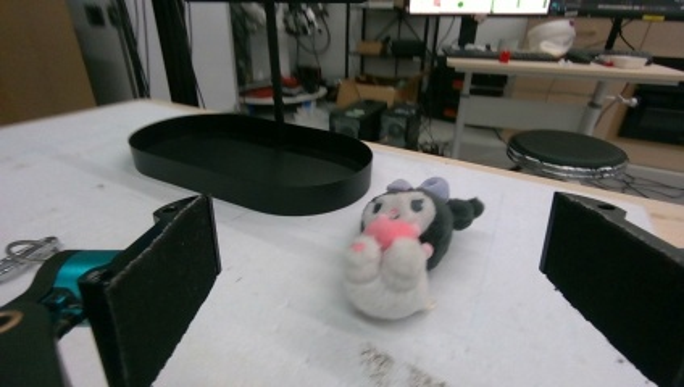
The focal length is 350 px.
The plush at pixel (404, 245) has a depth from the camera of 7 inches.
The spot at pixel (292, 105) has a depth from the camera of 118 inches.
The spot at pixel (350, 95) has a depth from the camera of 109 inches.
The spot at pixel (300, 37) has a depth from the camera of 140 inches.
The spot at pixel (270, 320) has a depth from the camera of 8 inches.
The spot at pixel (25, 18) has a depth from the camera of 59 inches.
